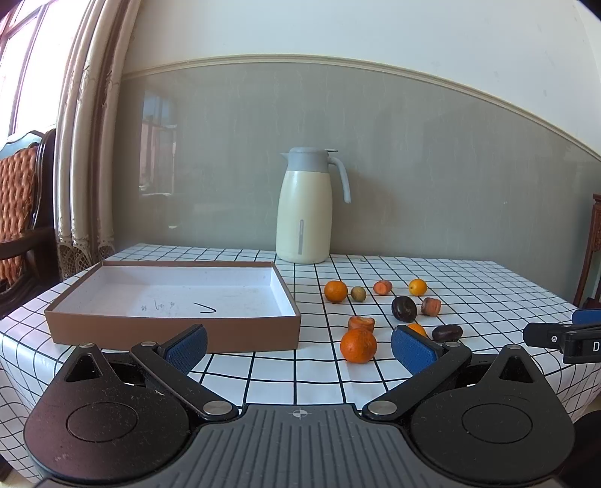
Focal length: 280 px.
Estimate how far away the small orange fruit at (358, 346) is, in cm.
31.2
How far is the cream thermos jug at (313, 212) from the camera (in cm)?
65.0
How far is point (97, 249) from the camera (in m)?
0.678
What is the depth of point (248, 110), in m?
0.687
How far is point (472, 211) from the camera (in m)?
0.760
